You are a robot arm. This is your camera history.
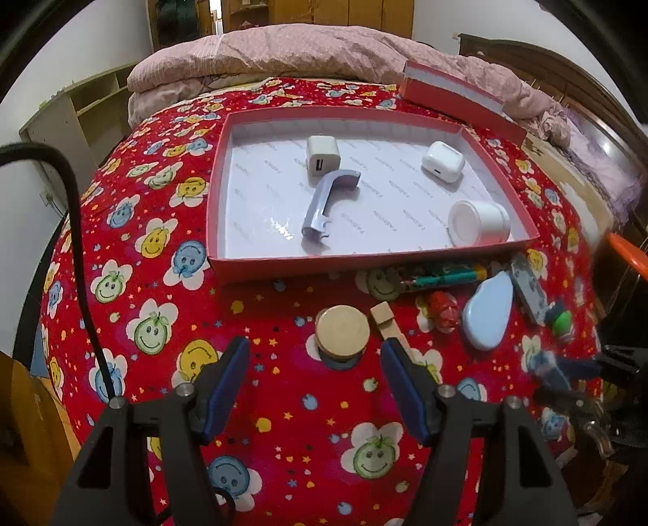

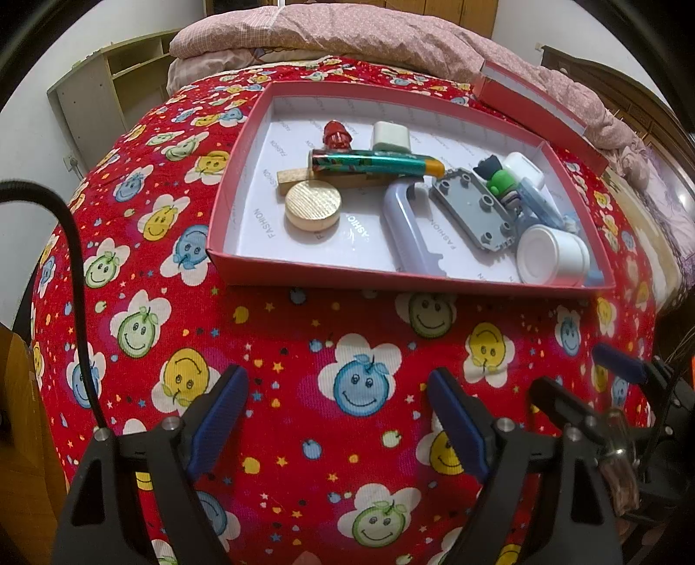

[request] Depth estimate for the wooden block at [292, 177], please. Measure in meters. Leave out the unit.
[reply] 0.141
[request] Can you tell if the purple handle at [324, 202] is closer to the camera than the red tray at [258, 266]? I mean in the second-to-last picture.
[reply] No.
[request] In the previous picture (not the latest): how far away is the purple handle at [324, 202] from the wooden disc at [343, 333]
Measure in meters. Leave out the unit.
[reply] 0.088
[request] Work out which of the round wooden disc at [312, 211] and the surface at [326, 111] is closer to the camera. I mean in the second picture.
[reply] round wooden disc at [312, 211]
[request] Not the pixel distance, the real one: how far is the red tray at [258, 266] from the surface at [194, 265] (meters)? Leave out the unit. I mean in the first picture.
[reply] 0.061
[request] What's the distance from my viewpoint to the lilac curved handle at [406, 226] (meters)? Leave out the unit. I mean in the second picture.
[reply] 0.129
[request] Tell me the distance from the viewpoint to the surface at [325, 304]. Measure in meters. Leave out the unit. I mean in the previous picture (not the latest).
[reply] 0.153
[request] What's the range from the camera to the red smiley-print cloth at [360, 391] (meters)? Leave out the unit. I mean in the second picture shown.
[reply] 0.116
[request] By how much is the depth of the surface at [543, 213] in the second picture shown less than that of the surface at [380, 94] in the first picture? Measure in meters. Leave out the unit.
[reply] 0.263
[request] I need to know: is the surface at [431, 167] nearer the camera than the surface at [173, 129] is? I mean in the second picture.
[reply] Yes.
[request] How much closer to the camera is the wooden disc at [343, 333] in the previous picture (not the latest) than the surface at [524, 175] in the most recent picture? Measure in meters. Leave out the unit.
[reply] 0.024
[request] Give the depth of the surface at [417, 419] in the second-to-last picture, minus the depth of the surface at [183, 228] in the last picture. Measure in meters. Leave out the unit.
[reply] -0.073
